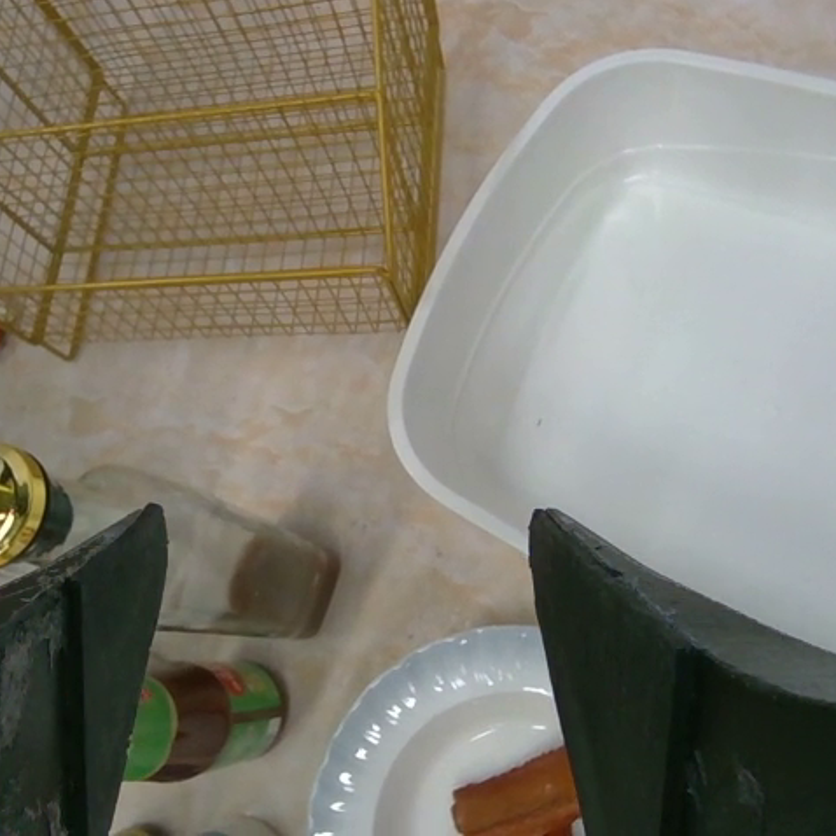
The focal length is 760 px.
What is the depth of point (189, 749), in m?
0.324
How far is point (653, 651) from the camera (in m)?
0.088
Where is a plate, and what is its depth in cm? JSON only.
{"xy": [450, 721], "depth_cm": 38.2}
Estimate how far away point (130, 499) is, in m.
0.257
